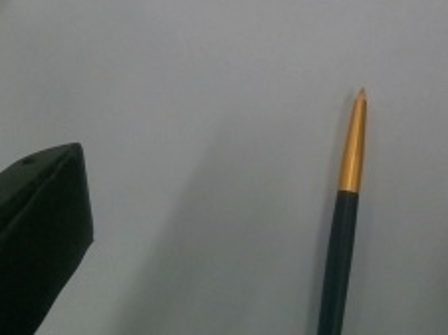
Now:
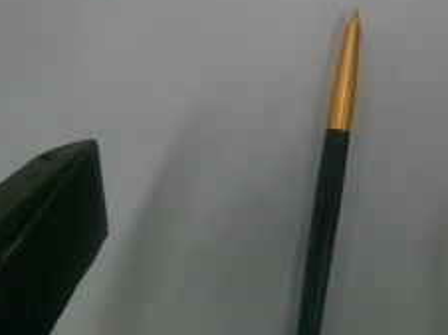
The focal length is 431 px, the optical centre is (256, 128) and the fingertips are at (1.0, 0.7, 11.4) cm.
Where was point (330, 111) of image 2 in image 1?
[340, 175]
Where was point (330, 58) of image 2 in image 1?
[340, 126]
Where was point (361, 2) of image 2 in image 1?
[368, 81]
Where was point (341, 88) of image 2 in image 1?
[351, 155]
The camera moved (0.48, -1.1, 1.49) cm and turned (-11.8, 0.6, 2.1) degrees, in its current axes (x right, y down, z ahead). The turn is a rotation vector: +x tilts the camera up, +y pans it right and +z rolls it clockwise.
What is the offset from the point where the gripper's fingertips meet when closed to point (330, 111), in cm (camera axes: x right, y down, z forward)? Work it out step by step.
Match in image 1: (340, 175)
Lens distortion: small
Without the rotation = (340, 175) rotated by (11.8, -0.6, -2.1) degrees = (335, 83)
Shift in y = 83 - 111 = -28 px
Pixels from centre = 83 - 128 = -45 px
Depth = (focal length * move down - pixels from centre * move ahead) / shift = (431 * (-1.1) - (-45) * 1.49) / (-28) = (-474.1 - (-67.05)) / (-28) = -407.05 / (-28) = 14.5 cm
Right of the camera = (x - centre x) * depth / focal length = (330 - 256) * 14.5 / 431 = 2.5 cm
Down from the camera = (y - centre y) * depth / focal length = (111 - 128) * 14.5 / 431 = -0.6 cm
From the fingertips = (right, down, depth) - fingertips = (2.5, -0.6, 14.5) - (1.0, 0.7, 11.4) = (1.5, -1.3, 3.1) cm
Between the fingers? no
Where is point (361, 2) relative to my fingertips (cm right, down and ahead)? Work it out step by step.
Match in image 1: (368, 81)
Lens distortion: small
Without the rotation = (368, 81) rotated by (11.8, -0.6, -2.1) degrees = (365, -16)
Shift in y = -16 - 2 = -18 px
Pixels from centre = -16 - 128 = -144 px
Depth = (focal length * move down - pixels from centre * move ahead) / shift = (431 * (-1.1) - (-144) * 1.49) / (-18) = (-474.1 - (-214.56)) / (-18) = -259.54 / (-18) = 14.4 cm
Right of the camera = (x - centre x) * depth / focal length = (361 - 256) * 14.4 / 431 = 3.5 cm
Down from the camera = (y - centre y) * depth / focal length = (2 - 128) * 14.4 / 431 = -4.2 cm
From the fingertips = (right, down, depth) - fingertips = (3.5, -4.2, 14.4) - (1.0, 0.7, 11.4) = (2.5, -4.9, 3.0) cm
Between the fingers? no
